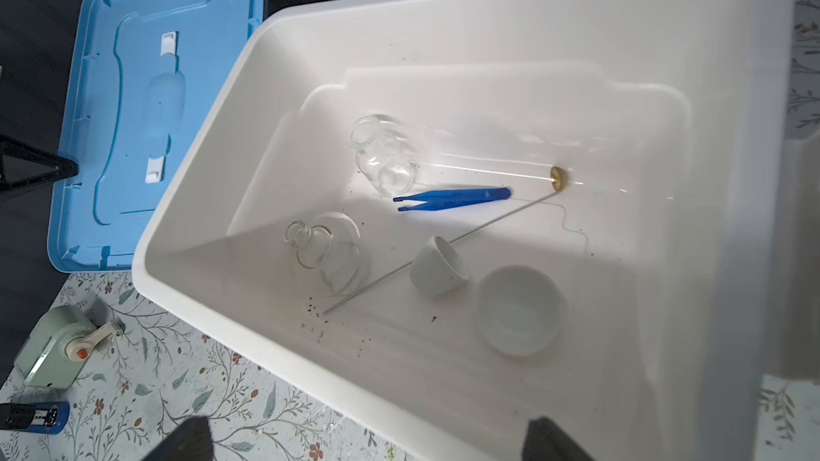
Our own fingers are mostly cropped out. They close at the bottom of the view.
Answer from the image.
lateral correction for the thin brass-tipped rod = right
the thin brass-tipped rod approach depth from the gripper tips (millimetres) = 242
